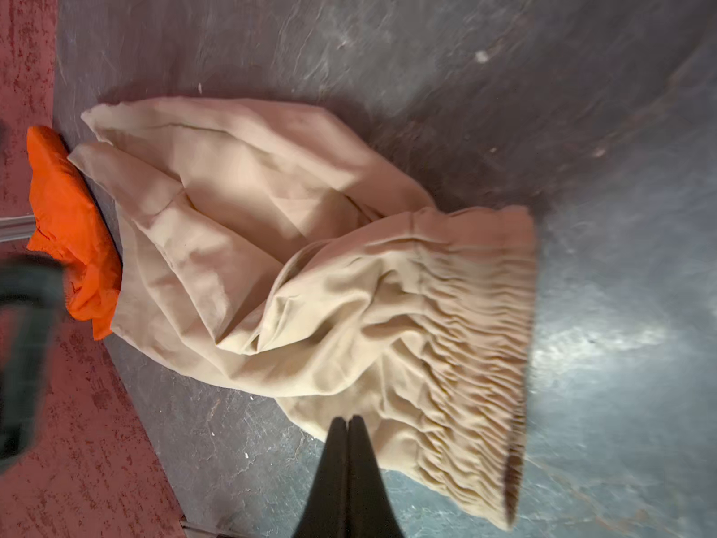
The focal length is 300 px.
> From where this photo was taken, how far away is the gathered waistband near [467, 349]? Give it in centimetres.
12.7 cm.
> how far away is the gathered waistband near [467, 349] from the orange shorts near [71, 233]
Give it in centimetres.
67.0 cm.
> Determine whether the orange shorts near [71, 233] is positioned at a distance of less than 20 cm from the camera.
No.
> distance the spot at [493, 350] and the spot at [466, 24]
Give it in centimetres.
13.8 cm.
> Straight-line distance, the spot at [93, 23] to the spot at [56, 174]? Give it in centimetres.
24.3 cm.
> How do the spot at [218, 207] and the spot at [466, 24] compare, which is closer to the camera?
The spot at [466, 24].
